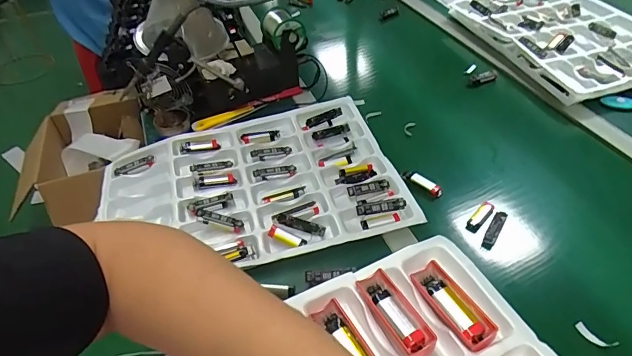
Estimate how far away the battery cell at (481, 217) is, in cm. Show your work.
Edge pixels: (491, 203), (468, 230)
True size ≈ 5.2 cm
Apparent size = √((491 - 468)² + (230 - 203)²) = 35 px
Focal length ≈ 430 px
Depth = focal length · true size / apparent size = 430 · 5.2 / 35 = 63.9 cm
